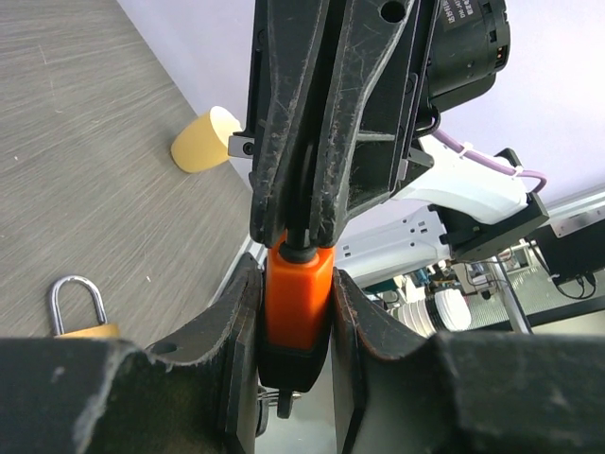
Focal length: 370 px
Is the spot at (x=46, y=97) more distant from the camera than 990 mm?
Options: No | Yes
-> No
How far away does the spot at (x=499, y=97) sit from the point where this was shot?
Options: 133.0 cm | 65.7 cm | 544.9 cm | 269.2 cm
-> 65.7 cm
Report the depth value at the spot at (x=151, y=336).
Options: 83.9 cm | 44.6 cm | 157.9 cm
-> 44.6 cm
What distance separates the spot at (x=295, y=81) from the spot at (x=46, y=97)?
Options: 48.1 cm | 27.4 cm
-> 48.1 cm
